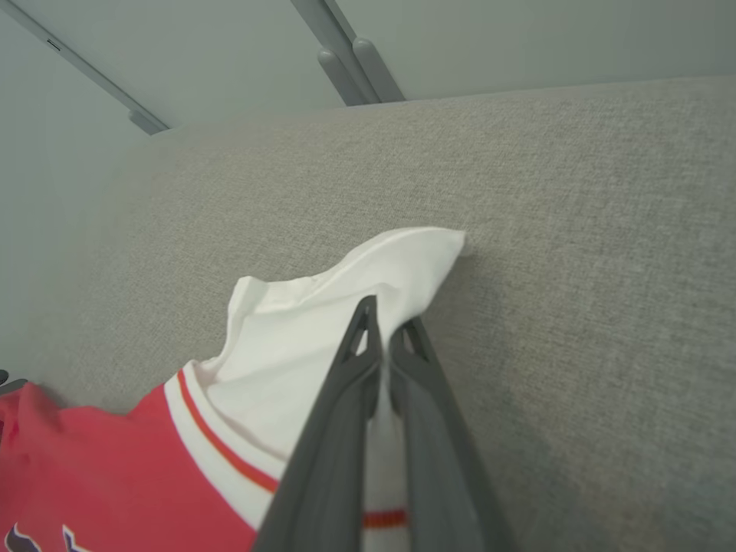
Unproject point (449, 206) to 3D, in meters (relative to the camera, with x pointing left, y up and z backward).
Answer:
(-0.034, 0.028, -0.154)

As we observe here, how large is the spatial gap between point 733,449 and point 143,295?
0.934 feet

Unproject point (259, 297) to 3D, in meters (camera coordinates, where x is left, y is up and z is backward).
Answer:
(0.047, -0.009, -0.164)

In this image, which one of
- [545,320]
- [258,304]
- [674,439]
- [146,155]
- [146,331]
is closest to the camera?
[674,439]

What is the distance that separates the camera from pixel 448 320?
131 mm

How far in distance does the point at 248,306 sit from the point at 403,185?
8.8cm

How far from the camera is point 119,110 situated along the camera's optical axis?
91.8cm

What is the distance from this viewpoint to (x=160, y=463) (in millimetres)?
150

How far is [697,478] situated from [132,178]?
0.461 meters

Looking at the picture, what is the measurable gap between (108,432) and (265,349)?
9.5 cm

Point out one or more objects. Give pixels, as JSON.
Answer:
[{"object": "white sleeve", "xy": [311, 321]}]

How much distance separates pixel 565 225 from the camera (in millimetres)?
125

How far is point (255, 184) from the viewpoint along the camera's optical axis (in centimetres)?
24.5

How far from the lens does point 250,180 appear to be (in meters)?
0.250

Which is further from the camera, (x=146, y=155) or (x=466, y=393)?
(x=146, y=155)

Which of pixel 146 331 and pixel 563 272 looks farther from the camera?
pixel 146 331

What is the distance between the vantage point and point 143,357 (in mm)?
215

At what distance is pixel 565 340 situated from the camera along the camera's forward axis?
0.358 ft
